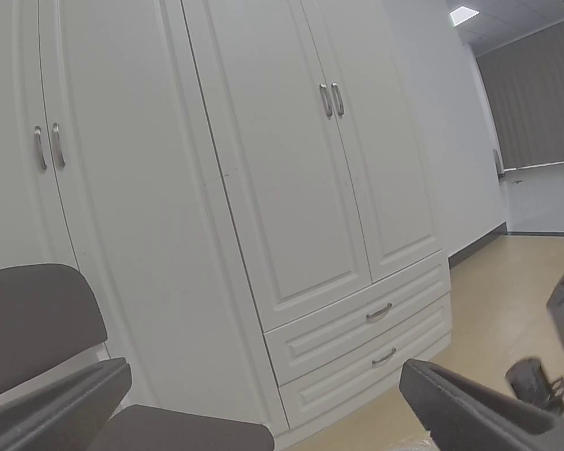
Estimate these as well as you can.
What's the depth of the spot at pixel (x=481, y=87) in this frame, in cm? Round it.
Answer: 523
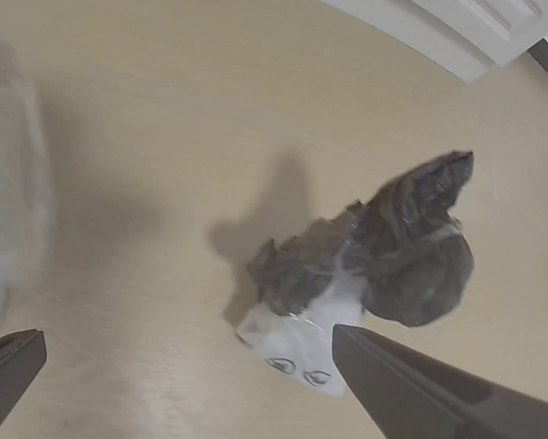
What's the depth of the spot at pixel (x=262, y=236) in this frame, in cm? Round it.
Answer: 29
